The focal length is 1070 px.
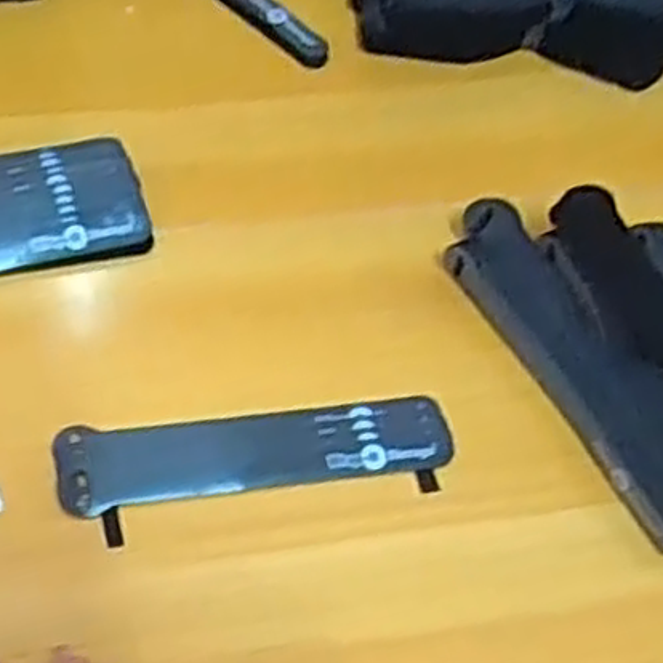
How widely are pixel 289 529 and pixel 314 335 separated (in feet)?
0.375

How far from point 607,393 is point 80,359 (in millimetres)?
272

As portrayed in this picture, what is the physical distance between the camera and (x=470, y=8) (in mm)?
736

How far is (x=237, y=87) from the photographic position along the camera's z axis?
28.12 inches

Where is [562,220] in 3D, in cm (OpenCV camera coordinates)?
(12.5, -5.9, 62.9)

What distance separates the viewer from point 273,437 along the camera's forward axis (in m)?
0.545

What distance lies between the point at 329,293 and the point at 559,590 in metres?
0.198

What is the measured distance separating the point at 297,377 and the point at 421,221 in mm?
135

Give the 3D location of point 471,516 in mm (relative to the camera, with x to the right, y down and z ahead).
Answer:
(70, 94, 548)

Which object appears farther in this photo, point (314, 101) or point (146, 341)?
point (314, 101)

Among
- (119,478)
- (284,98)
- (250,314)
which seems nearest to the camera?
(119,478)

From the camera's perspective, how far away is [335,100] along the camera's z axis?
2.369ft

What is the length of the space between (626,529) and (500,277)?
150mm

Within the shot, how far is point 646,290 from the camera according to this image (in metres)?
0.604

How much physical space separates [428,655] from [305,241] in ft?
0.798

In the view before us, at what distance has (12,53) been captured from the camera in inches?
27.93

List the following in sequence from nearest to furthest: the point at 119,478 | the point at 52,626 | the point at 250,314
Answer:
the point at 52,626 → the point at 119,478 → the point at 250,314

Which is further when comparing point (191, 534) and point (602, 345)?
point (602, 345)

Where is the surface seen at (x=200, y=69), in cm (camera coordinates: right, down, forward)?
(-8.6, -16.8, 71.8)

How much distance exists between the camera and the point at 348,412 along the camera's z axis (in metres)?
0.560

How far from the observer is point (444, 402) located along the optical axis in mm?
577

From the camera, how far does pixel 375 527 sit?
0.529 meters

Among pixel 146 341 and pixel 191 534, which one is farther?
pixel 146 341
